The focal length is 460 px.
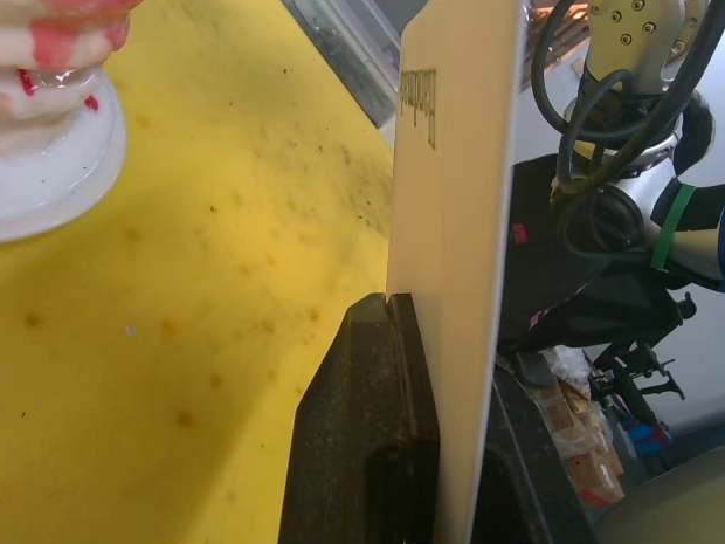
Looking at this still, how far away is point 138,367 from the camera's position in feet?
0.41

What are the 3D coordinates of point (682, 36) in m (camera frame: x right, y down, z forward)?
(0.164, -0.121, 0.235)

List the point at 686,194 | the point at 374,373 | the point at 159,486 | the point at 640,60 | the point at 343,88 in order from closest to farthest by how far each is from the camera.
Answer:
the point at 374,373 < the point at 159,486 < the point at 640,60 < the point at 686,194 < the point at 343,88

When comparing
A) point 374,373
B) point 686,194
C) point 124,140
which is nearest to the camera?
point 374,373

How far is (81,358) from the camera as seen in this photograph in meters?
0.12

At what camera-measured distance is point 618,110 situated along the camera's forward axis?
0.27m

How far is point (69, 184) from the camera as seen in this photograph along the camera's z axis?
128 millimetres

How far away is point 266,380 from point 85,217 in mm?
77

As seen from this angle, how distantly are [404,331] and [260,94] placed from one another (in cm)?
23.2

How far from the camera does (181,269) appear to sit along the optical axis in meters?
0.15

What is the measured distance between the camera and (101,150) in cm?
14.2

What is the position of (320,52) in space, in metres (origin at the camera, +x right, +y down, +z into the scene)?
(-0.036, -0.189, 0.395)

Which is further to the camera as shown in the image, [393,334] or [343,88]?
[343,88]

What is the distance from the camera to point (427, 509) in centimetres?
6.2

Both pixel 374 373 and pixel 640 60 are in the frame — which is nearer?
pixel 374 373

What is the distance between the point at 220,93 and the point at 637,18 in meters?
0.22

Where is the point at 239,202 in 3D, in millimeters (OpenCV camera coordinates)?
(-53, -30, 199)

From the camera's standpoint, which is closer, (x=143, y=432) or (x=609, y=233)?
(x=143, y=432)

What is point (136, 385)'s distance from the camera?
0.12 meters

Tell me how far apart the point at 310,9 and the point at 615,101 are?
11.24 inches

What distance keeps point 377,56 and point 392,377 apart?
1.416 ft

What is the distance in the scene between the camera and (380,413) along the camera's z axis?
0.06 meters

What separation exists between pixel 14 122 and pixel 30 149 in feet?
0.04
